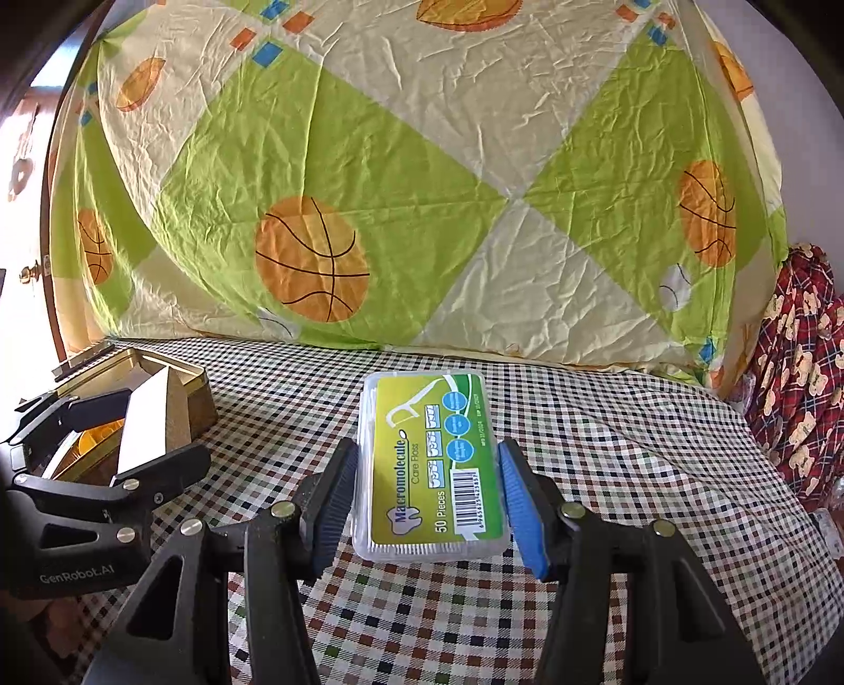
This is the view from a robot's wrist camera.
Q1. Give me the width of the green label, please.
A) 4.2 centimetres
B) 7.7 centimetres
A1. A) 4.2 centimetres

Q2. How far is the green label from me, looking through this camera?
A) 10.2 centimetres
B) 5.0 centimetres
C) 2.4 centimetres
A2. A) 10.2 centimetres

